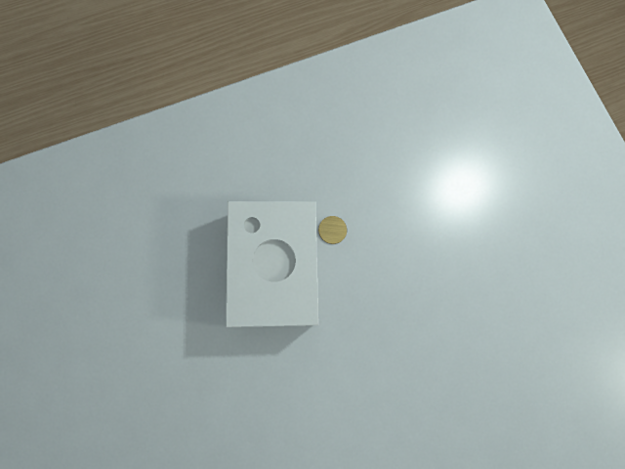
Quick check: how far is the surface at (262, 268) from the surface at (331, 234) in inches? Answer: approx. 2.9 inches
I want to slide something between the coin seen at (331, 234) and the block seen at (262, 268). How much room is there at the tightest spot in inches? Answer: approx. 0.2 inches
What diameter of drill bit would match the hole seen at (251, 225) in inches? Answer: approx. 0.5 inches
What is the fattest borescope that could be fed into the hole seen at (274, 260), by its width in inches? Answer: approx. 1.3 inches
